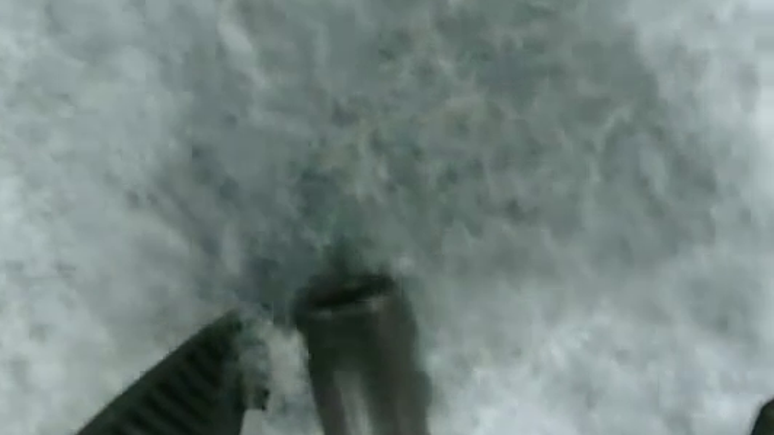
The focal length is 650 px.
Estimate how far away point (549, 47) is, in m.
0.12
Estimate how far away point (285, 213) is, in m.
0.12
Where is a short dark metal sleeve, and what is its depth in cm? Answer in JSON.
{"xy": [365, 384], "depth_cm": 11.9}
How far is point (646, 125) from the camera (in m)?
0.12
